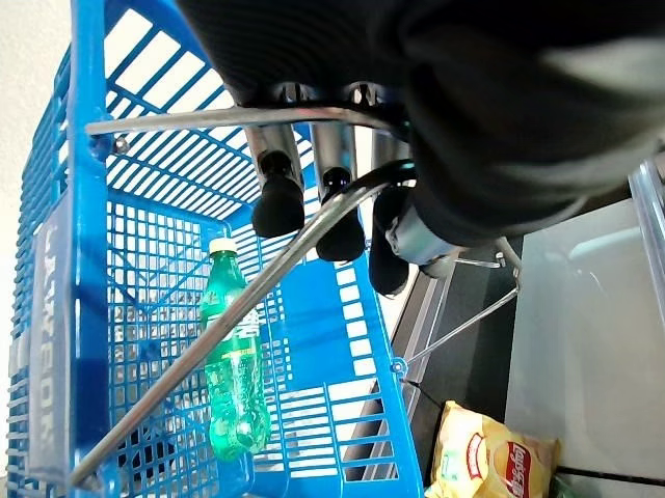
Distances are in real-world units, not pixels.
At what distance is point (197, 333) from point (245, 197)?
0.581 ft

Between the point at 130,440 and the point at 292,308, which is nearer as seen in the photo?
the point at 130,440

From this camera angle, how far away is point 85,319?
151mm

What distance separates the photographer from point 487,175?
6.0cm

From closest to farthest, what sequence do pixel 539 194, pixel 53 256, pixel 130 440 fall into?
pixel 539 194 < pixel 53 256 < pixel 130 440

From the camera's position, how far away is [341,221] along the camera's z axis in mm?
124

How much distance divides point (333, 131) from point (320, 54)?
0.149 feet

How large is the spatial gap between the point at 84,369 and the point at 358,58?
167 mm

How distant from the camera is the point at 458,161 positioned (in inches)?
2.39

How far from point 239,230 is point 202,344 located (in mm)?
364

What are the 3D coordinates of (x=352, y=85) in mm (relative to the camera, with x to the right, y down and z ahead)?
(3, -47, 84)

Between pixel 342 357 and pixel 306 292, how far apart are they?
0.094 metres

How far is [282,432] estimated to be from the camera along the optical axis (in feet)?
1.296

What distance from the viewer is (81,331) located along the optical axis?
5.85 inches

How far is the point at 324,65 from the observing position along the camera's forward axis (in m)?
0.077

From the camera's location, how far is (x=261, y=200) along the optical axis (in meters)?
0.118

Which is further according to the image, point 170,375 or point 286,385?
point 286,385

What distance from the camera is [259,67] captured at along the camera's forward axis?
0.264 ft

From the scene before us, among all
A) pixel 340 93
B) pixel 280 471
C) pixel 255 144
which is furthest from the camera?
pixel 280 471

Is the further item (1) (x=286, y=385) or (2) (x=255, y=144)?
(1) (x=286, y=385)

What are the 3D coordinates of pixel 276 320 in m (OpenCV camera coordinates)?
(-0.083, 0.070, 0.431)

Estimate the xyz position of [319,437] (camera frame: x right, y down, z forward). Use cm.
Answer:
(-2.4, 19.8, 38.0)

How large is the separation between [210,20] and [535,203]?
76 millimetres
